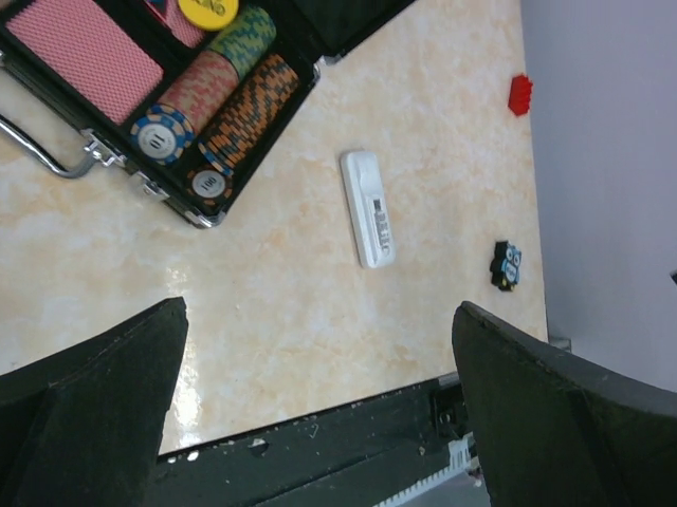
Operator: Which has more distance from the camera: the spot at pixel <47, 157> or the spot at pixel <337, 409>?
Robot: spot at pixel <337, 409>
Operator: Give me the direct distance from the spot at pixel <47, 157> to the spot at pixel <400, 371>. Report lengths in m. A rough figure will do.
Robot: 0.42
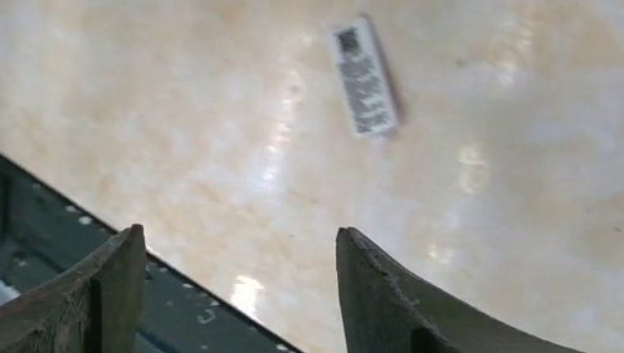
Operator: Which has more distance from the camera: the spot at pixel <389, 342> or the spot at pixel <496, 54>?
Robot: spot at pixel <496, 54>
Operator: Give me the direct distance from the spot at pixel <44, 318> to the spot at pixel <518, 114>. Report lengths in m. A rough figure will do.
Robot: 0.21
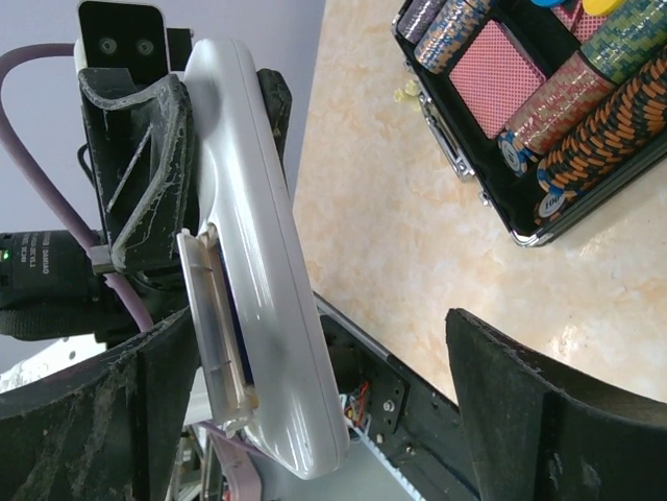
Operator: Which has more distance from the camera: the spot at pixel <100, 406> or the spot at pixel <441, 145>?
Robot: spot at pixel <441, 145>
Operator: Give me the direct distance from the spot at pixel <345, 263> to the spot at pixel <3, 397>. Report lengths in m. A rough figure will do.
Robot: 0.56
